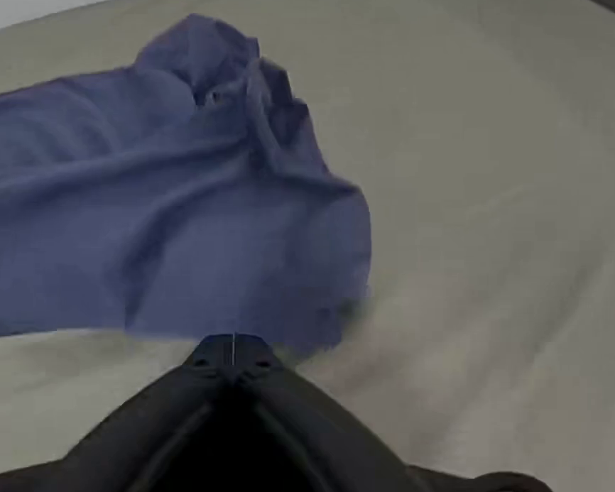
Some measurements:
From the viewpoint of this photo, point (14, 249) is 208 mm away.
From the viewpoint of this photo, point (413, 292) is 232 mm away.
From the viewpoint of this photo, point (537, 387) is 193 mm away.
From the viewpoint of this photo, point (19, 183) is 222 mm away.
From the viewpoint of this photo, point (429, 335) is 215 mm away.
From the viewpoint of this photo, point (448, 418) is 188 mm away.
